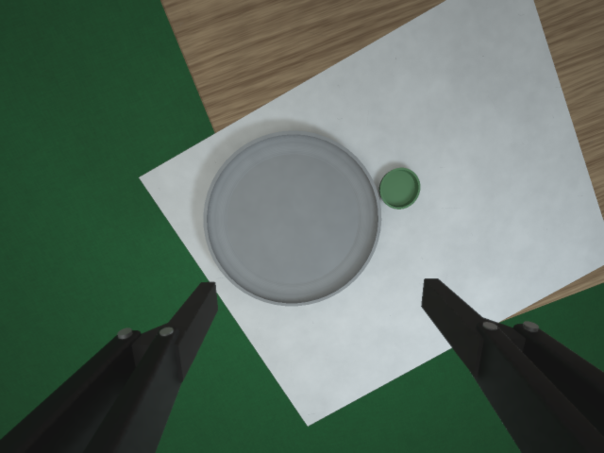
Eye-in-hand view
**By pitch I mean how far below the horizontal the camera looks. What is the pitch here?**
roughly 78 degrees

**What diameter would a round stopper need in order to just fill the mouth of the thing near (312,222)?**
roughly 22 centimetres

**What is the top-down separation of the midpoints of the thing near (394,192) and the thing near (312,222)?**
roughly 15 centimetres

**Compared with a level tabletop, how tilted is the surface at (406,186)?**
roughly 0 degrees

